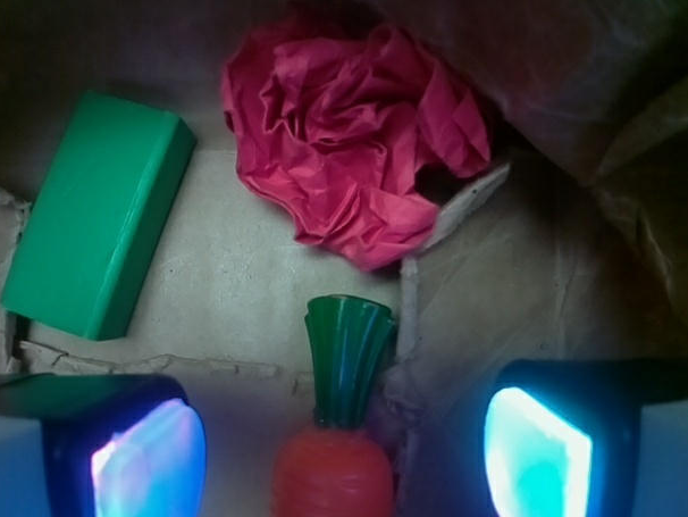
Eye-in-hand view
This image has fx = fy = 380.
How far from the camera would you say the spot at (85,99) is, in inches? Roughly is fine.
around 4 inches
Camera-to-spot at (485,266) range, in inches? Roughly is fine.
around 4 inches
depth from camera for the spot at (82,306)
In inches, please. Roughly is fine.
around 3 inches
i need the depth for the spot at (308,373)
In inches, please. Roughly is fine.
around 4 inches
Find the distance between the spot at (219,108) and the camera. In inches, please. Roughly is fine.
around 4 inches
